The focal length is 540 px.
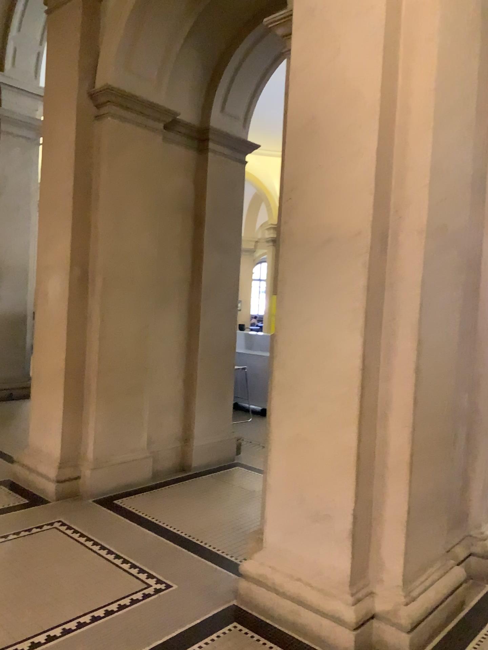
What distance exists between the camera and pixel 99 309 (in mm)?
4301

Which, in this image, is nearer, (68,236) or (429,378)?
(429,378)

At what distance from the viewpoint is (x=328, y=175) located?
2676 mm

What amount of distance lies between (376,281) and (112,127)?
110 inches

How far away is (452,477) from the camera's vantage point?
322 cm

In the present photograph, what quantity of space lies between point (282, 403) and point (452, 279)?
1101 mm

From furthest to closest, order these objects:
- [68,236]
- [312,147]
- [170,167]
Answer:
[170,167], [68,236], [312,147]

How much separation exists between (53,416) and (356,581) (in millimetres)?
2748

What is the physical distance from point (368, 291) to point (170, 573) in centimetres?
198

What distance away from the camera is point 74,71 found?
4.39 m

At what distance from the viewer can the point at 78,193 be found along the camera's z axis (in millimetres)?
4355

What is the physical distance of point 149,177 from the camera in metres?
4.63

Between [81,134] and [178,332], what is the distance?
1.86 m

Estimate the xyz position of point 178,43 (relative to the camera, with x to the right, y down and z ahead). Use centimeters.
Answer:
(-54, -230, 455)

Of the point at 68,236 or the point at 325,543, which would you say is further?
the point at 68,236

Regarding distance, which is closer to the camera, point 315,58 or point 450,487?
point 315,58

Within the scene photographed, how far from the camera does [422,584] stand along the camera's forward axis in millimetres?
2713

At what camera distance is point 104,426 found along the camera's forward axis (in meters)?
4.39

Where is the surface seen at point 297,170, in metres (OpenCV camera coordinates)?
(0.28, -0.76, 2.81)

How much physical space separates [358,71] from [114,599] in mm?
2922

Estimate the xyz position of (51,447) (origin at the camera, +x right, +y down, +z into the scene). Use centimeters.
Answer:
(-153, 103, 433)

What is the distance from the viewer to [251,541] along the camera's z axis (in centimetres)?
307

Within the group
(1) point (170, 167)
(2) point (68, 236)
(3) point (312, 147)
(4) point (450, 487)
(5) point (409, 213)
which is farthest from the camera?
(1) point (170, 167)
